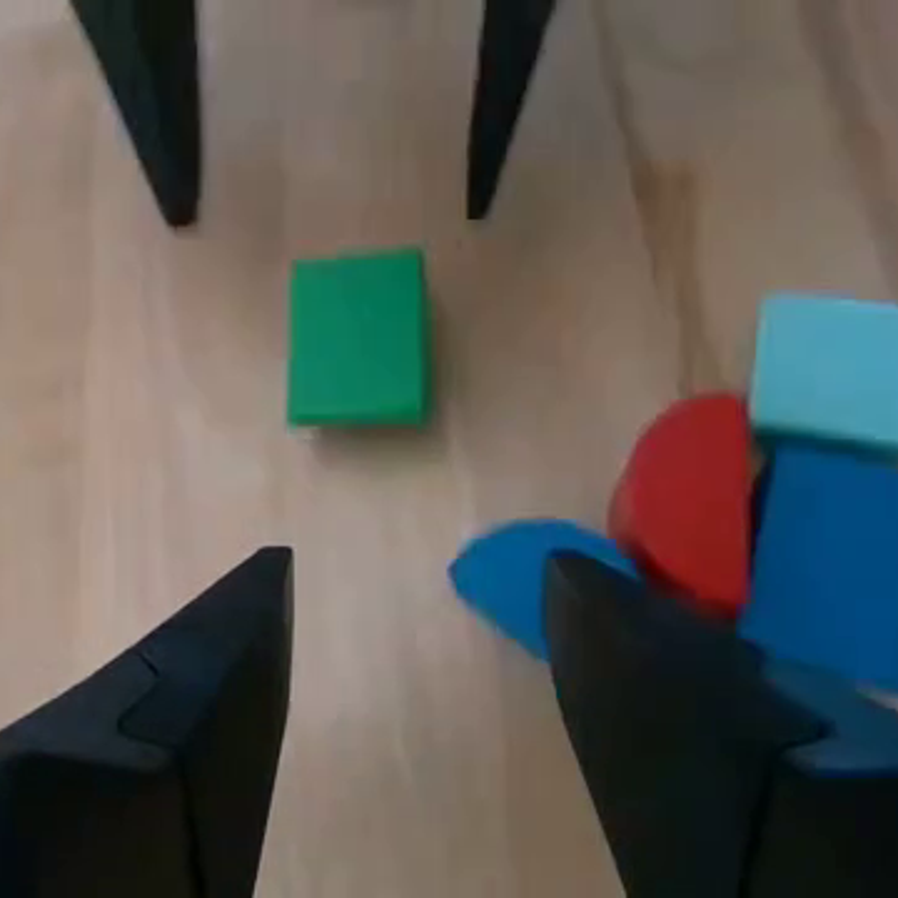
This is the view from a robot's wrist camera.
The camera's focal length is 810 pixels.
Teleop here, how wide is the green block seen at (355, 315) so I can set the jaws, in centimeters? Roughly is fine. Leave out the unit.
3
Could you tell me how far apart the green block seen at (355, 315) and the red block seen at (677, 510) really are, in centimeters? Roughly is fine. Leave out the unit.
8
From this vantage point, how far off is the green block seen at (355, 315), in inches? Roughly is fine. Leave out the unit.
7
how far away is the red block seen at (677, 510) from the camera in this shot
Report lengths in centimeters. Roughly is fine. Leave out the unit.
14
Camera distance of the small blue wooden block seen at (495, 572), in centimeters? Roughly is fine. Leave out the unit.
14
